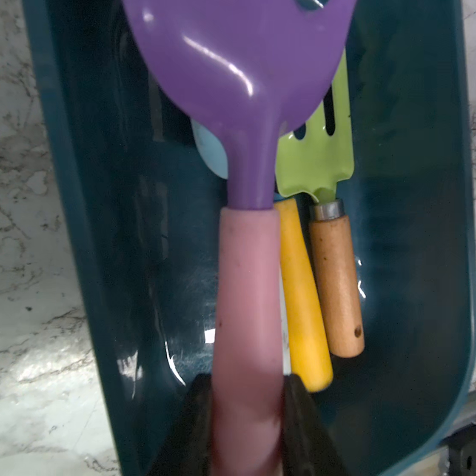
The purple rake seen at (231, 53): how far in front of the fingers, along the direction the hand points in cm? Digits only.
1.8

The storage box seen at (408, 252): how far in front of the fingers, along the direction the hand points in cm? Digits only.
7.4

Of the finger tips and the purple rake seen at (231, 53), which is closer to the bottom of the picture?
The finger tips

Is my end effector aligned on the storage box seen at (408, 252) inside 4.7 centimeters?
No

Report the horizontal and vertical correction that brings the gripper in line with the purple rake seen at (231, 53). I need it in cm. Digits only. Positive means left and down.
[+0.2, -9.2]

